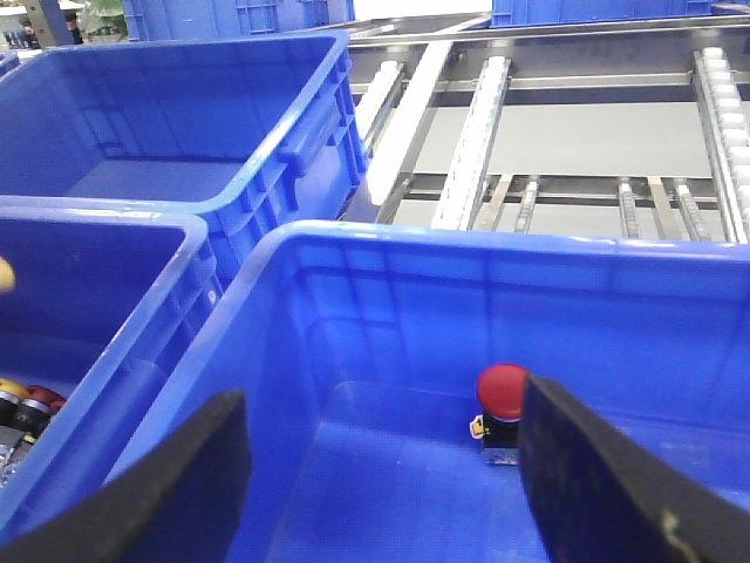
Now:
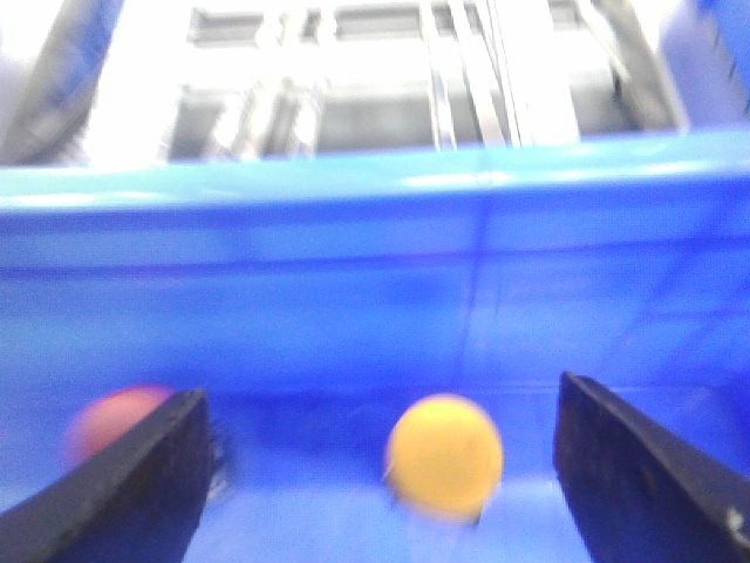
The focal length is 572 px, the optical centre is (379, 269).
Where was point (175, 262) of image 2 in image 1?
[571, 286]
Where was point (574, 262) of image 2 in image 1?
out of view
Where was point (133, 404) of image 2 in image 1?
[518, 373]
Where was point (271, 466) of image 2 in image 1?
hidden
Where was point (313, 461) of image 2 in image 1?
hidden
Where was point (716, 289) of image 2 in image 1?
out of view
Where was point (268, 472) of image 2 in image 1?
hidden
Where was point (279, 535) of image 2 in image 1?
hidden
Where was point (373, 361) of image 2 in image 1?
[655, 384]
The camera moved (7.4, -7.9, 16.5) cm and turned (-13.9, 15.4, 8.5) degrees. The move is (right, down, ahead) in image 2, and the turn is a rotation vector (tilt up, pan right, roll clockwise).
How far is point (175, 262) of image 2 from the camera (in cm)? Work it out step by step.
In image 1: (571, 286)
Lens distortion: small
Corrected for the turn = (571, 286) rotated by (13.9, -15.4, -8.5) degrees = (403, 131)
Shift in x = 403 - 175 = 228 px
Pixels from centre = 403 - 379 = 24 px
Depth = (focal length * move right - pixels from centre * move ahead) / shift = (572 * 7.4 - 24 * 16.5) / 228 = (4232.8 - 396) / 228 = 3836.8 / 228 = 16.8 cm
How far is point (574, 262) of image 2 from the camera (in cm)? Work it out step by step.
In image 1: out of view, so can't triangulate
Depth by eye: about 17.4 cm
